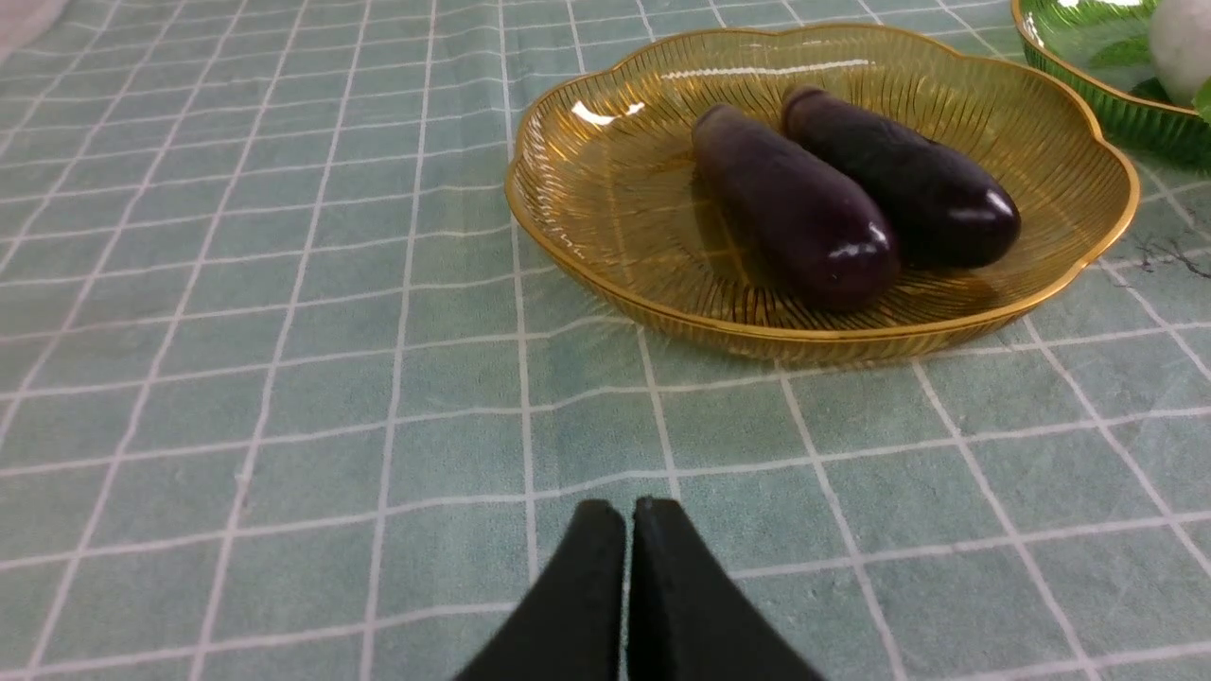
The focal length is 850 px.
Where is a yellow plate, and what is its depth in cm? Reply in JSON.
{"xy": [605, 180], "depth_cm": 41.1}
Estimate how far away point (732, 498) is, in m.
0.271
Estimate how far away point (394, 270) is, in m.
0.375
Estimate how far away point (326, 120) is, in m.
0.488
